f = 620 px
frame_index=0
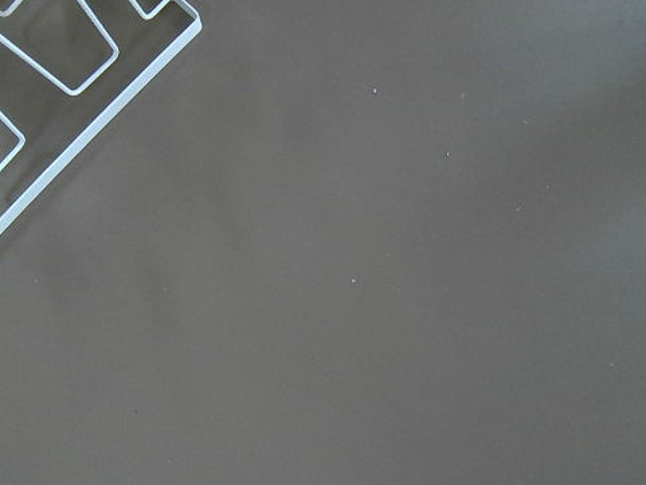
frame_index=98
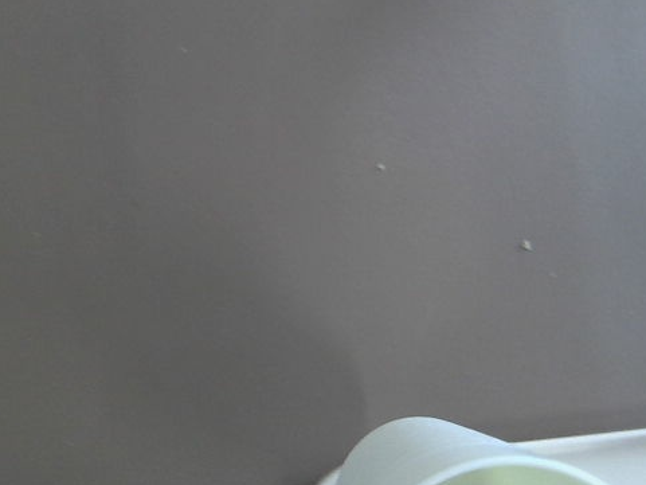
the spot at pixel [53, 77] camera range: 27 centimetres.
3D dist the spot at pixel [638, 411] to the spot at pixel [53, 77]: 30 centimetres.
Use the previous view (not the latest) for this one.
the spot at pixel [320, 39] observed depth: 44 centimetres.
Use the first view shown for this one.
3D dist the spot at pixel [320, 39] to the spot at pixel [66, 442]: 32 centimetres.
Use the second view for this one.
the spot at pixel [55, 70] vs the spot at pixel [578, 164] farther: The spot at pixel [578, 164].
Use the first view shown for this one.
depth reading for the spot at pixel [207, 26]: 44 centimetres.
